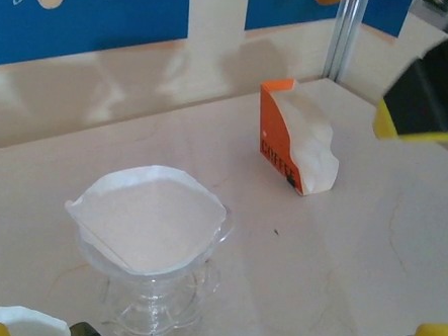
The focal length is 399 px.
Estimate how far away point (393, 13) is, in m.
0.797
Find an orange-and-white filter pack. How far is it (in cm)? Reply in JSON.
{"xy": [296, 151], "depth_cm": 56.9}
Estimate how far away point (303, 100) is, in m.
0.575
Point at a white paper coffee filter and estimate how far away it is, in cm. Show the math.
Location: (150, 227)
Opposite edges: (94, 248), (205, 189)
Size in pixels = √((205 − 94)² + (248 − 189)²) = 126 px
Physical size ≈ 9.4 cm
Depth = focal length × physical size / size in pixels = 399 × 9.4 / 126 = 29.8 cm
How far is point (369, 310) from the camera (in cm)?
45.1
